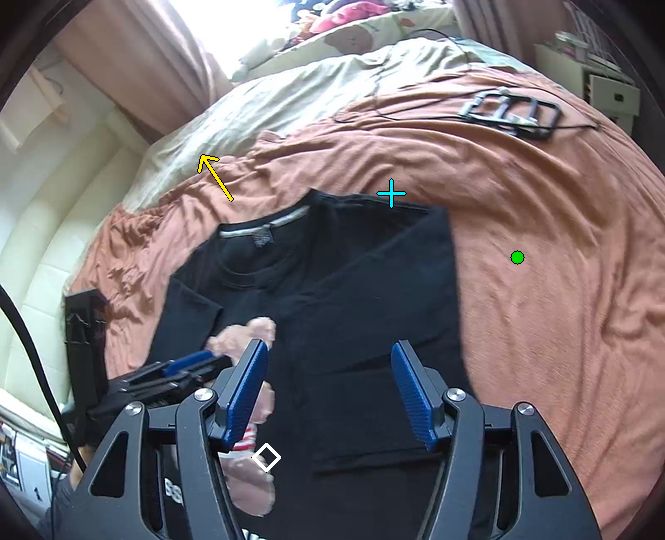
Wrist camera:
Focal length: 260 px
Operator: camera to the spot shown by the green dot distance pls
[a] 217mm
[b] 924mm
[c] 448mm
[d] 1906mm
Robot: [a]
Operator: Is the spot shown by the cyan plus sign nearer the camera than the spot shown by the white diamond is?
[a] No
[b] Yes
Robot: [a]
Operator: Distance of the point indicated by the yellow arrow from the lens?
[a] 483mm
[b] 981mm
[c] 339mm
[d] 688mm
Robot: [d]
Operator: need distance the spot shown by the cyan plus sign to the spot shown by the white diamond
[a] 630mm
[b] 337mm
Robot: [b]
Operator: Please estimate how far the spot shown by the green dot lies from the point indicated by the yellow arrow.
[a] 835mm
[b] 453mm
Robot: [a]
